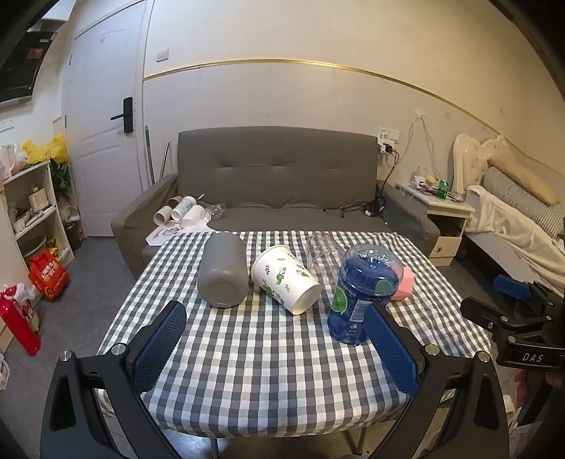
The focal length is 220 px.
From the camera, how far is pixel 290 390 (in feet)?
0.61

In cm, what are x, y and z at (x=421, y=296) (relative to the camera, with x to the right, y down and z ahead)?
(25.1, 9.2, 30.4)

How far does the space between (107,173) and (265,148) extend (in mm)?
1195

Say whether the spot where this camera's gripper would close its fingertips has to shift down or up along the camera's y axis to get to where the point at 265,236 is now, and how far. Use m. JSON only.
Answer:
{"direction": "up", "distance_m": 0.047}

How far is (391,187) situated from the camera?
113.0 cm

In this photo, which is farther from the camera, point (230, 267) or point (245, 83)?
point (245, 83)

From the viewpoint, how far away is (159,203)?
0.99 m

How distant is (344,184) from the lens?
1.15 meters

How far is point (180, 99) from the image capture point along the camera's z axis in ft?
3.32

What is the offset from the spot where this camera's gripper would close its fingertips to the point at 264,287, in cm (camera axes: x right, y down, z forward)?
(-1.4, 2.7, 16.4)

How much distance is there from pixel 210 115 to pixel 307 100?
56.5 centimetres

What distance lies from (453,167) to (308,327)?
176.5 centimetres

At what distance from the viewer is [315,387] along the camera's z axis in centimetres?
18.9

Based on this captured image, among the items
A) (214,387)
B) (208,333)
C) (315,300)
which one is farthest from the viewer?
(315,300)

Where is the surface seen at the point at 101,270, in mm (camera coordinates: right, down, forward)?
(-1167, 194, 1118)

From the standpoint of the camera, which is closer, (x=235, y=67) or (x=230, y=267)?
(x=230, y=267)

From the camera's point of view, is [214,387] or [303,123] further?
[303,123]

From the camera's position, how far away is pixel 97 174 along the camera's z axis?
1.20 m

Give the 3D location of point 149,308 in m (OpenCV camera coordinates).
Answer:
(-0.186, 0.099, 0.273)

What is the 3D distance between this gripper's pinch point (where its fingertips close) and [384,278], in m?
0.12

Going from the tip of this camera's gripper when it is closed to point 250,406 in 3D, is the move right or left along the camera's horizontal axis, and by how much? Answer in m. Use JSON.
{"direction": "left", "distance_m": 0.024}

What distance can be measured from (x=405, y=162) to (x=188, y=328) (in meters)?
1.51

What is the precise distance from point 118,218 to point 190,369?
2.648 ft

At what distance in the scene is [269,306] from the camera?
297mm

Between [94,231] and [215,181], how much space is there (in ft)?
4.34

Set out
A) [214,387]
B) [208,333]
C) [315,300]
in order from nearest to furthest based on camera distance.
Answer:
[214,387], [208,333], [315,300]

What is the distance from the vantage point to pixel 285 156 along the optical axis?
1.10m
